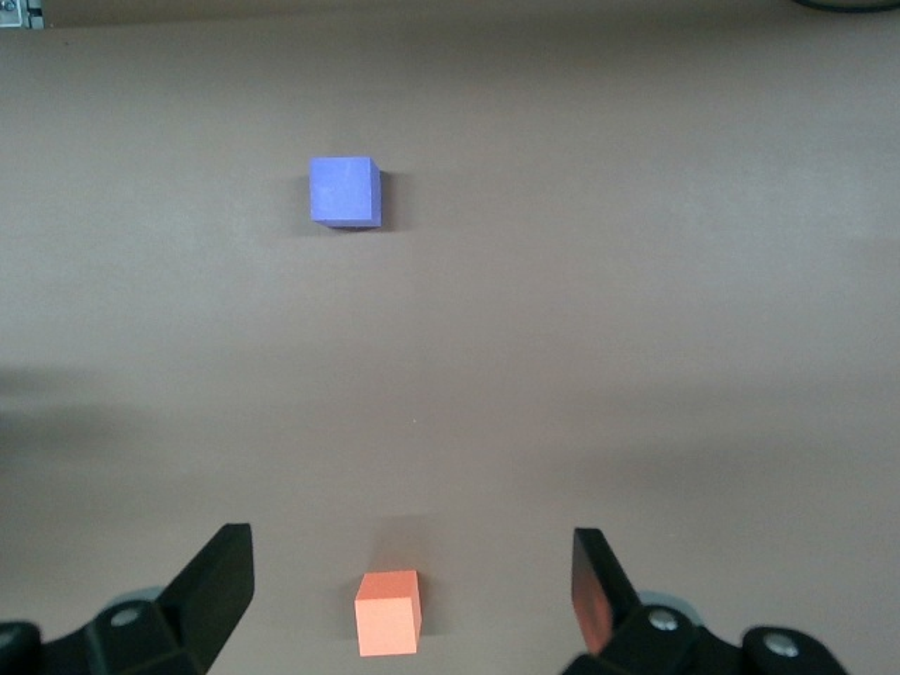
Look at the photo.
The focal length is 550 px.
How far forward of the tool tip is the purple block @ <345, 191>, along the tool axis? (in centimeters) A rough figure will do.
~38 centimeters
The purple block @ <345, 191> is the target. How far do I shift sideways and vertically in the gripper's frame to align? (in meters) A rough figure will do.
left: 0.09 meters / up: 0.16 meters
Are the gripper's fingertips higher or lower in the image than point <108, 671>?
higher
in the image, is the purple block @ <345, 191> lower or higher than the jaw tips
higher
